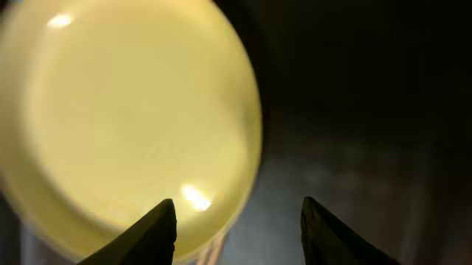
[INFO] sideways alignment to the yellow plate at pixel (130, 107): 6.6 cm left.
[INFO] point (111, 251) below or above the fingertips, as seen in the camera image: Below.
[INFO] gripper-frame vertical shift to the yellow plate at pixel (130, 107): 2.2 cm up.
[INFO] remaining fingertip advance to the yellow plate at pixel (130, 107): 7.3 cm.
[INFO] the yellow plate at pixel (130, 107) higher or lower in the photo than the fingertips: Higher.
